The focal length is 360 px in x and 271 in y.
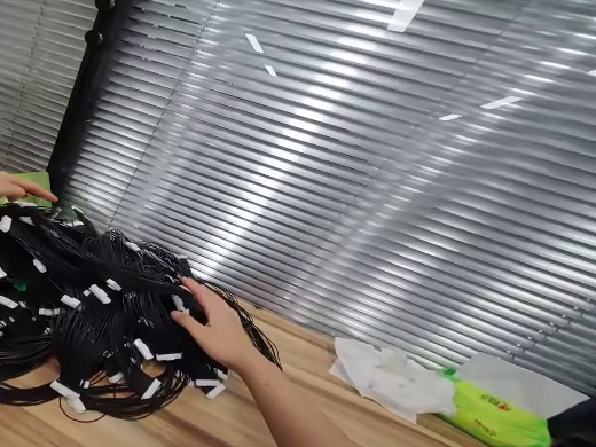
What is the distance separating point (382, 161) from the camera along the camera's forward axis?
16.113 feet

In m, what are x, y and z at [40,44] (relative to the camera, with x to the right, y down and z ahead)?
(-0.467, -0.460, 0.575)

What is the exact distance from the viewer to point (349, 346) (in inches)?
25.34

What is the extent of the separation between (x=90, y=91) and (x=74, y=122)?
0.262 ft

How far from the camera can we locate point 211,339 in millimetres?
396

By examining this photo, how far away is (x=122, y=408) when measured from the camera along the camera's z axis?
33.5cm

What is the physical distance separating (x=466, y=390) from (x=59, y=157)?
0.869 metres

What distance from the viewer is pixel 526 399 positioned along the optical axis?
0.694 metres

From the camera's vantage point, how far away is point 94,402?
12.60 inches

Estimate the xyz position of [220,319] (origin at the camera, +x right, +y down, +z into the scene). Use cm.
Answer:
(-9.0, 15.3, 42.9)

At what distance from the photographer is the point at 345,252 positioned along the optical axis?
295.6cm

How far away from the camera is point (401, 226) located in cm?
378.1

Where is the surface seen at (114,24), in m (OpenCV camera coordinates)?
(-0.297, -0.452, 0.559)

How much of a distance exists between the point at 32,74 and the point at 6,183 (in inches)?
18.43

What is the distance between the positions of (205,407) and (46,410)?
183mm

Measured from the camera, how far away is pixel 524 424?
2.217 feet
